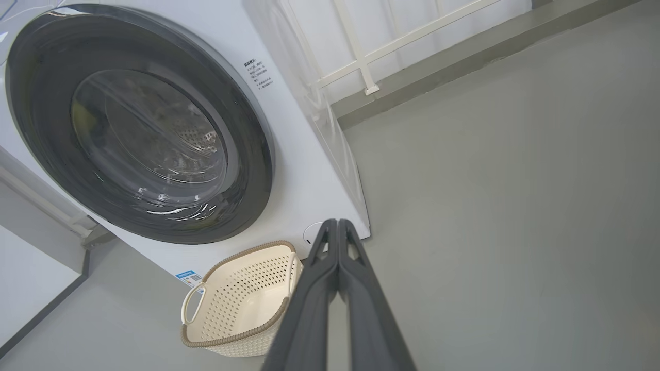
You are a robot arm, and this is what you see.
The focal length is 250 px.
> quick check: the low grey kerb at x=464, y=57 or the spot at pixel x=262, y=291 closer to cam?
spot at pixel x=262, y=291
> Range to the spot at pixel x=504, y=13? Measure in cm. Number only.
110.3
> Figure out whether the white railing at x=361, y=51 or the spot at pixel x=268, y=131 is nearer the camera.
spot at pixel x=268, y=131
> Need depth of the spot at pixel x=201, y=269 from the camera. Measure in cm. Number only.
68.4
